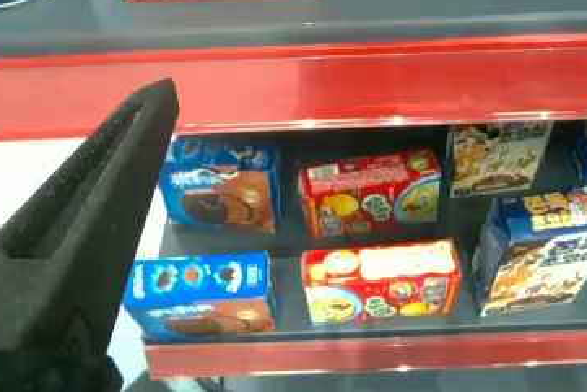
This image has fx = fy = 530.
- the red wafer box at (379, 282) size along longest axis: 15.2 centimetres
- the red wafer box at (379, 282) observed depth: 51.0 centimetres
